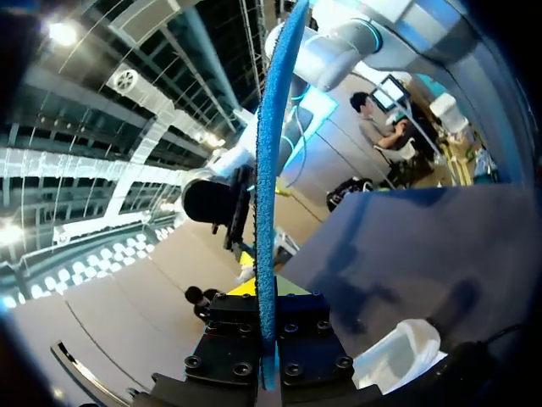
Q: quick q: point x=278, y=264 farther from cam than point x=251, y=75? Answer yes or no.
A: No.
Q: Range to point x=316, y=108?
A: 1.51 m.
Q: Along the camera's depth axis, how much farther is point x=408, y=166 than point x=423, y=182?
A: 0.26 m.
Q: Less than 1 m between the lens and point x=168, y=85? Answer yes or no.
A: No.
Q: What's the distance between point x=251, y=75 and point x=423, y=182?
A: 7.32 m.
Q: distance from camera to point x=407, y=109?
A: 1.49 m.
